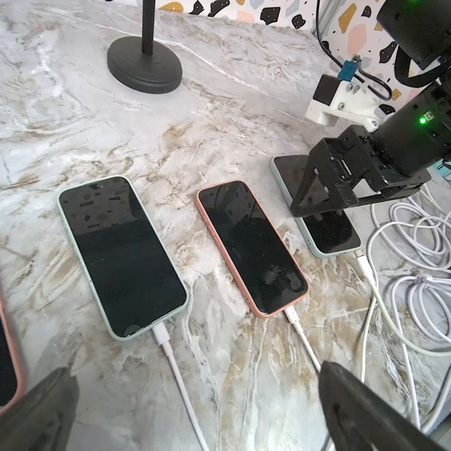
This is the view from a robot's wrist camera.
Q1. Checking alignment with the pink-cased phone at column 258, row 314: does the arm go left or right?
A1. Right.

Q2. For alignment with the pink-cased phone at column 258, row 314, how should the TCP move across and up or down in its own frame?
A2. Right 5.8 cm, down 8.4 cm.

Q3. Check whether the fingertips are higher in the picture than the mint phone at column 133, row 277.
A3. No.

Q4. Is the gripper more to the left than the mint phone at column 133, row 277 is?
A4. No.

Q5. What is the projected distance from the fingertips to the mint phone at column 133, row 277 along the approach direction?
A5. About 11.9 cm.

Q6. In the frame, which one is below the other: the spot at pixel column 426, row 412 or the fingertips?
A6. The spot at pixel column 426, row 412.

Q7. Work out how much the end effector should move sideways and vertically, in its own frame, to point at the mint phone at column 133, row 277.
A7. Left 5.6 cm, down 4.4 cm.

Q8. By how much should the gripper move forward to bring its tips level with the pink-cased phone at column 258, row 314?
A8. About 12.1 cm.

